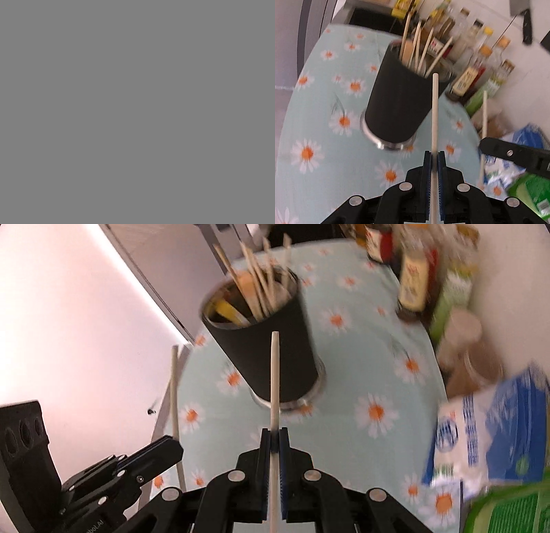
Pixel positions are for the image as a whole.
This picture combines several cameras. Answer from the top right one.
Question: Depth estimate for the counter at (326, 130), please.
Answer: 26.3 cm

Question: Along the viewing direction, how far away is the spot at pixel (364, 187)?
Answer: 22.5 cm

Question: So which is further, the spot at pixel (453, 122) or the chopstick at (434, 109)?
Answer: the spot at pixel (453, 122)

Question: Of the two, the spot at pixel (462, 146) and the spot at pixel (468, 40), which one is farther back?
Answer: the spot at pixel (468, 40)

Question: Next, the distance between the spot at pixel (468, 40) and the counter at (326, 130).
Answer: 50.7 cm

Question: Compute the depth of the spot at pixel (424, 77) in camera coordinates.
Answer: 19.0 cm

Question: camera to the spot at pixel (335, 132) distance pls
Answer: 26.9 cm

